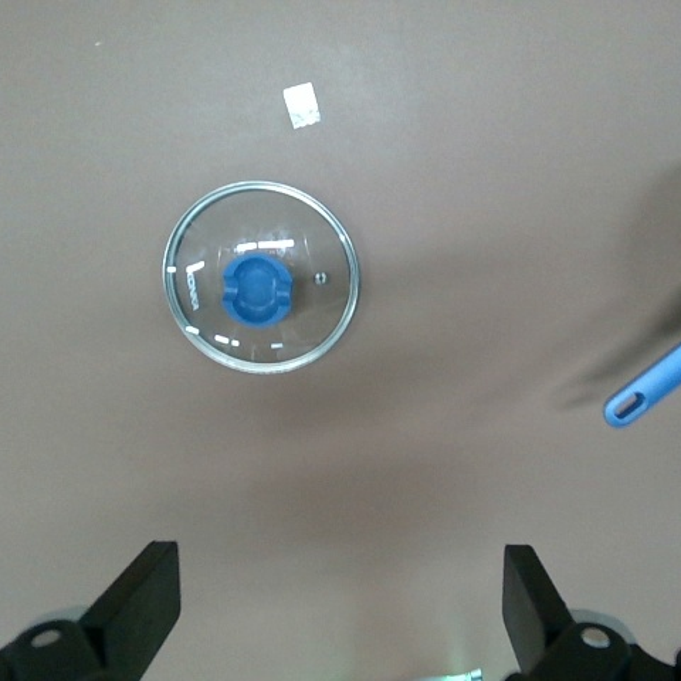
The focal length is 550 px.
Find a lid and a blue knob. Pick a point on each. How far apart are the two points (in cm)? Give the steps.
Lid: at (258, 258), depth ~ 44.1 cm
Blue knob: at (256, 301), depth ~ 45.1 cm
Gap in the image plane ~ 3.4 cm
Depth gap = 45.1 - 44.1 = 1.0 cm
Straight-line distance = sqrt(gap in the image plane**2 + depth gap**2) = sqrt(3.4**2 + 1.0**2) = 3.5 cm
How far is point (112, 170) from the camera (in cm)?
45.3
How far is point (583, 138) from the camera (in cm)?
48.0
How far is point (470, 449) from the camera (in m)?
0.560
